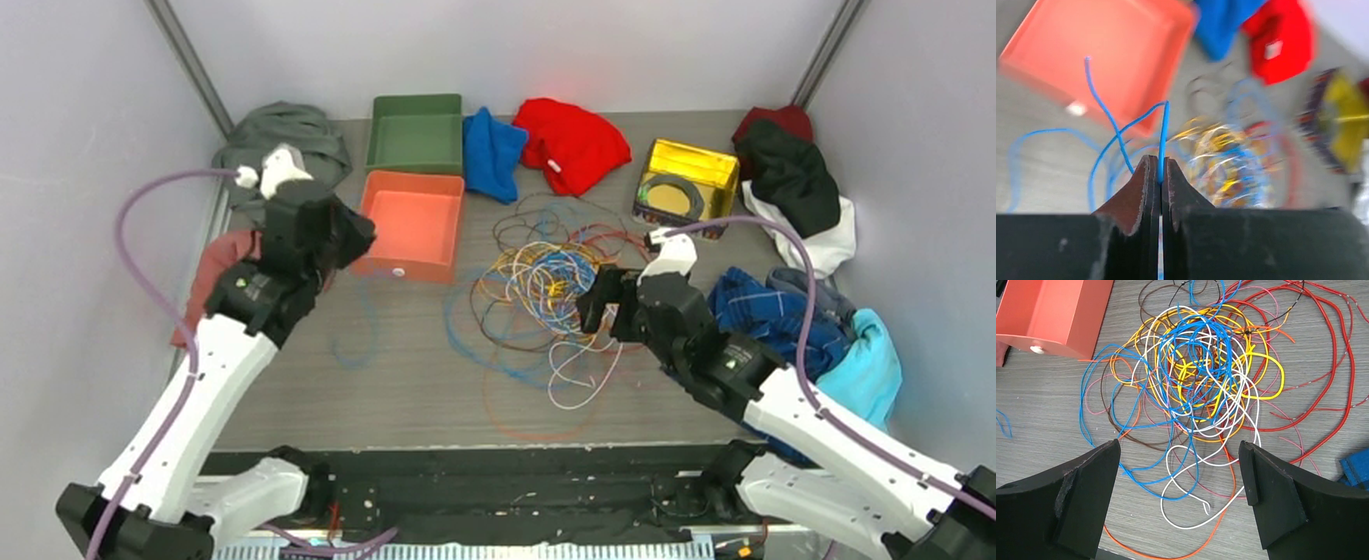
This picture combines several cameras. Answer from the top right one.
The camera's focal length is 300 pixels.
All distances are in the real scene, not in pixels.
The straight-line distance between the spot at pixel (1214, 180) and the spot at pixel (1176, 189) is 40 cm.
Looking through the camera, the spot at pixel (1032, 58) is about 35 cm away.
Of the two, the spot at pixel (1332, 202) and the spot at pixel (1071, 56), the one nearest the camera is the spot at pixel (1071, 56).
Of the spot at pixel (1367, 148) and the spot at pixel (1176, 189), the one nearer the lens is the spot at pixel (1176, 189).
